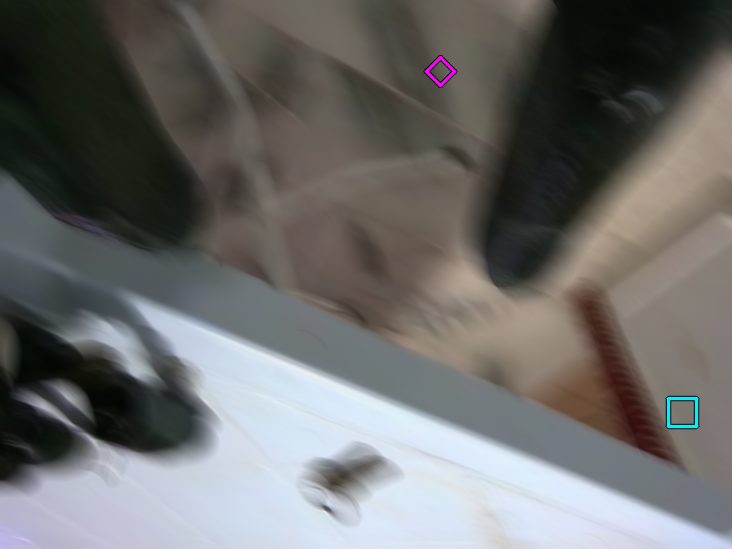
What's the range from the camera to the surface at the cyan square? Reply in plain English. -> Maybe 0.783 metres.
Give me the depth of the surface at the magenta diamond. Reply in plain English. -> Its depth is about 0.817 metres.
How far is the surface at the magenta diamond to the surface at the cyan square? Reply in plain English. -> That's roughly 0.717 metres.
